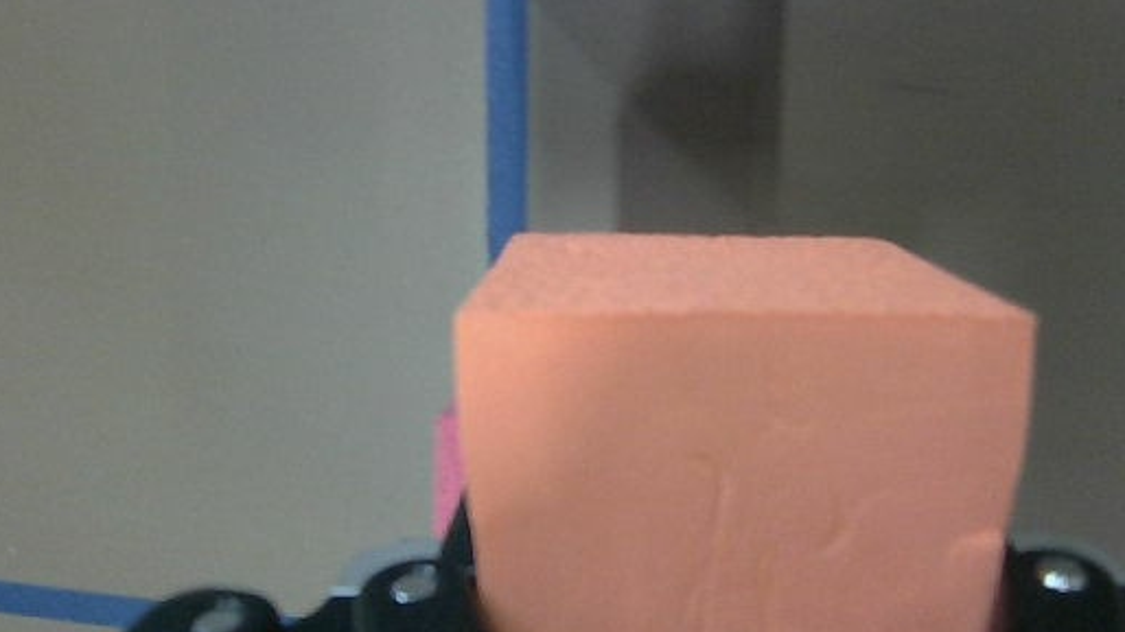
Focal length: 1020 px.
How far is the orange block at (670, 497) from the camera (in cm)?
10.7
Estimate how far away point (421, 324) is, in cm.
24.6
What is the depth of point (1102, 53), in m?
0.220
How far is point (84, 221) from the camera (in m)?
0.252
